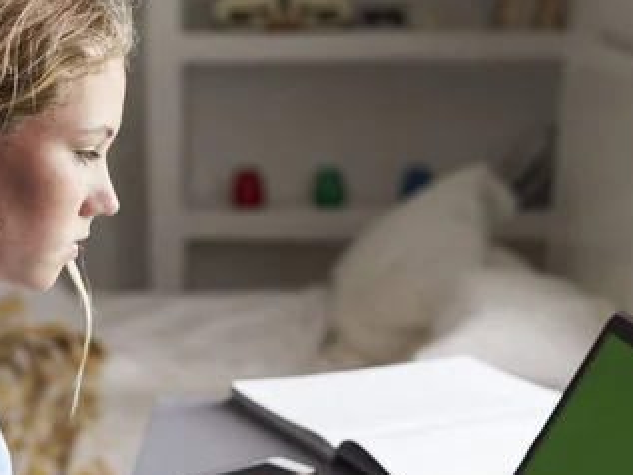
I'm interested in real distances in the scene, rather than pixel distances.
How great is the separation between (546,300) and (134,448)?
69 cm

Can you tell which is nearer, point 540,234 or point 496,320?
point 496,320

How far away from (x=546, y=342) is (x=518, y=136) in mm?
1432

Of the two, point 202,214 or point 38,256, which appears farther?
point 202,214

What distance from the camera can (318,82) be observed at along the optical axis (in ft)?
12.0

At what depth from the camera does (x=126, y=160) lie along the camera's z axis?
12.1 ft

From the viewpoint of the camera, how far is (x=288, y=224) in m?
3.52

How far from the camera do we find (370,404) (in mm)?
1516

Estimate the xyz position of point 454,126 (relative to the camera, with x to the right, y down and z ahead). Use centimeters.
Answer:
(32, -26, 367)

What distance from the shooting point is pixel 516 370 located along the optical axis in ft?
7.32

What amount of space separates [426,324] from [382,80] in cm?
103

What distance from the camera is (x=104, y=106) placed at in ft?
3.62

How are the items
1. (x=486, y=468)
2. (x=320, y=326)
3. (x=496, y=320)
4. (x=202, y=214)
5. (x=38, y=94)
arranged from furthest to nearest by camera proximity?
(x=202, y=214) > (x=320, y=326) > (x=496, y=320) > (x=486, y=468) > (x=38, y=94)

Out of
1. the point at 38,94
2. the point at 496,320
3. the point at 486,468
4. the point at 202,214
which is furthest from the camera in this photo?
the point at 202,214

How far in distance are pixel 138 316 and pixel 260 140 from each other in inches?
31.3

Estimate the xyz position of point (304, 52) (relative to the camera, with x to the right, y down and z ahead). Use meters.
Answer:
(-0.03, -0.40, 3.42)

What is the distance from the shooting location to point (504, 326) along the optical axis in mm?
2334

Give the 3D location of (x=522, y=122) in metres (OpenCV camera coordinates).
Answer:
(0.48, -0.27, 3.67)

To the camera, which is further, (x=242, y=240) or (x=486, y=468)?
(x=242, y=240)

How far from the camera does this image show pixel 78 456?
2318 millimetres

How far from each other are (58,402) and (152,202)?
111 cm

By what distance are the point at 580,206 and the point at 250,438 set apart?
5.49ft

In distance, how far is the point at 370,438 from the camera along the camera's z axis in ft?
4.58
